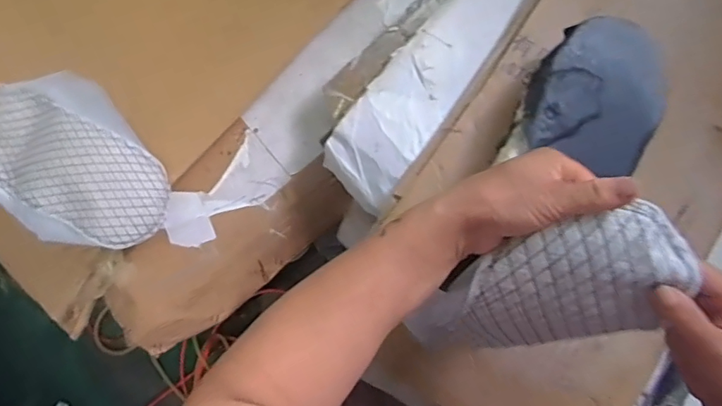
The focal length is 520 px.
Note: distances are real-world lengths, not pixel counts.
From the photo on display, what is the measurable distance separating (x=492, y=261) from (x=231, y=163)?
0.53 meters

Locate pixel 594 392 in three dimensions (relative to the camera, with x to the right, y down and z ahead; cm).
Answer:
(28.0, 22.8, 61.8)

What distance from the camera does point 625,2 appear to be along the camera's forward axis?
0.74 m

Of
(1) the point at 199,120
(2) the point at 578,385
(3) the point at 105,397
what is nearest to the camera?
(2) the point at 578,385

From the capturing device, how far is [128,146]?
72.9 cm

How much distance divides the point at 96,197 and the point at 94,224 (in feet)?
0.13

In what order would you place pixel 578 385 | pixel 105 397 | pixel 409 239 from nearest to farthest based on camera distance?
pixel 409 239, pixel 578 385, pixel 105 397

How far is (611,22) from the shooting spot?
0.63 metres

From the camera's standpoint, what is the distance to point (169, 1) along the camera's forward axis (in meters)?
0.77

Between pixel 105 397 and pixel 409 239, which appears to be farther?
pixel 105 397

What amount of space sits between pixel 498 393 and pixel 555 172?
356 mm

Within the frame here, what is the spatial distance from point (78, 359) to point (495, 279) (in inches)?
55.50

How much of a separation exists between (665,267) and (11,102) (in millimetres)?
821

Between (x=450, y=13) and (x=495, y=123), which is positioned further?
(x=450, y=13)

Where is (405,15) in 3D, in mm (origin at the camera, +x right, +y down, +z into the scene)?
(68, -285, 781)

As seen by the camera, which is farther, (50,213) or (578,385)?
(50,213)

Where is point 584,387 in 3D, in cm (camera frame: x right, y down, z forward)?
(26.9, 22.1, 62.0)

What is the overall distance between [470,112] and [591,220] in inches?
14.43

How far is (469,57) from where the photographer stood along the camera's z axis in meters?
0.72

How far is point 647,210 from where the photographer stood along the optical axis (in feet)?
1.14

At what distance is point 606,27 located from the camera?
62.1 cm

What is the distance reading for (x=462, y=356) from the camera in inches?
24.01

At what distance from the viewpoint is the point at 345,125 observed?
28.16 inches
